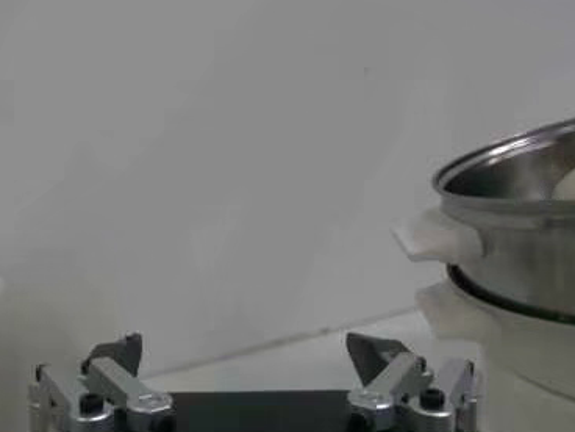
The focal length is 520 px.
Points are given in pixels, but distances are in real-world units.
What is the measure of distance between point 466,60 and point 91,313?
59.0cm

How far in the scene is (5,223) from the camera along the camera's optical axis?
2.144 feet

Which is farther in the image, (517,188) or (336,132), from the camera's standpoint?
(336,132)

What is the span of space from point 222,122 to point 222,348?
1.013 feet

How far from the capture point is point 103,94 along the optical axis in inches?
25.05

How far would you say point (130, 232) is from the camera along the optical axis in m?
0.67

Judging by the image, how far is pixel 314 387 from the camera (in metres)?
0.59

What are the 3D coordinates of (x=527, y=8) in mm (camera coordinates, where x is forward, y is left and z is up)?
(658, -284, 248)

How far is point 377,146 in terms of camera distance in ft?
2.22

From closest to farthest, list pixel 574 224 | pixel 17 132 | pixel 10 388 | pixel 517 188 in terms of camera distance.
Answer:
pixel 574 224
pixel 517 188
pixel 17 132
pixel 10 388

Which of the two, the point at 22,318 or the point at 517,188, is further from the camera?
the point at 22,318

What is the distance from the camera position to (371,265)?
27.74 inches

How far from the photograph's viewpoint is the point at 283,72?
0.65m

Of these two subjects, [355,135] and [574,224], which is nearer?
[574,224]

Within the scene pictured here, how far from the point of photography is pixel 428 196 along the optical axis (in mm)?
694

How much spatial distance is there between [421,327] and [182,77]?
433 mm

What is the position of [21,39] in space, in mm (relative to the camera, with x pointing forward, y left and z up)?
(616, 340, 225)

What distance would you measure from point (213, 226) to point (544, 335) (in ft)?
1.44

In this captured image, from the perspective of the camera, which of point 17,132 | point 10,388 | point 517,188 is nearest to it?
point 517,188

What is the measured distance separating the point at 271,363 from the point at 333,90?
0.36m

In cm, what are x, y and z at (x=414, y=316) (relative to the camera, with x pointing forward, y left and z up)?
(69.2, -16.2, -13.1)

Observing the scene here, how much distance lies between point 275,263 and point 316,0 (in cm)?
33.5

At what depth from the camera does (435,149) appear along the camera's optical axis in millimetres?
682
